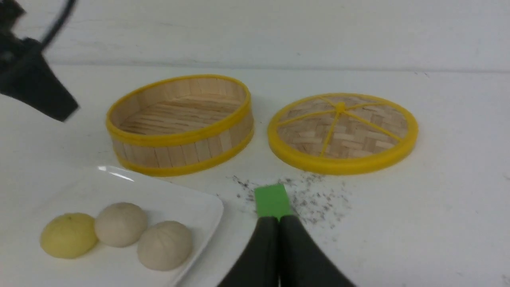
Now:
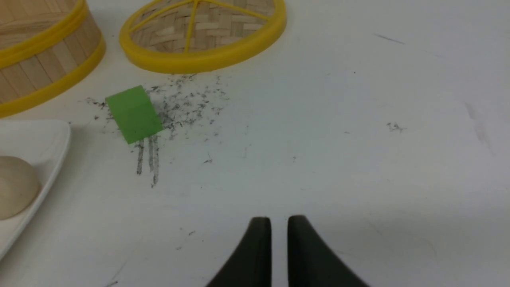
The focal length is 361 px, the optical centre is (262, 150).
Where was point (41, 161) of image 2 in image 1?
[195, 226]
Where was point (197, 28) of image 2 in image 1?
[335, 137]
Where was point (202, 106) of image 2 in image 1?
[326, 208]
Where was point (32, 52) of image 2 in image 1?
[206, 135]
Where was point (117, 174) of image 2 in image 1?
hidden
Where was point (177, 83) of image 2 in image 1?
[307, 180]
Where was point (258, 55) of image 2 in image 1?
[384, 171]
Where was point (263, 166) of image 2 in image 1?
[374, 286]
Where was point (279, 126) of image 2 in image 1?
[394, 250]
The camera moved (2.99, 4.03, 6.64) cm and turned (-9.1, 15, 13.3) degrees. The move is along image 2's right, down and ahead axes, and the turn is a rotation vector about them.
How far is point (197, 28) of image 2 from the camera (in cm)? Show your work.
In image 1: (335, 137)
Lens distortion: small
Without the rotation = (335, 137) rotated by (9.1, -15, -13.3) degrees = (229, 74)
Parallax in y = 74 - 28 = 46 px
Pixels from centre = 74 - 150 = -76 px
Depth = (focal length * move down - pixels from centre * move ahead) / parallax = (361 * 4.03 - (-76) * 6.64) / 46 = (1454.83 - (-504.64)) / 46 = 1959.47 / 46 = 42.6 cm
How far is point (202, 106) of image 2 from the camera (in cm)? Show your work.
In image 1: (326, 208)
Lens distortion: small
Without the rotation = (326, 208) rotated by (9.1, -15, -13.3) degrees = (236, 145)
Parallax in y = 145 - 106 = 39 px
Pixels from centre = 145 - 150 = -5 px
Depth = (focal length * move down - pixels from centre * move ahead) / parallax = (361 * 4.03 - (-5) * 6.64) / 39 = (1454.83 - (-33.2)) / 39 = 1488.03 / 39 = 38.2 cm
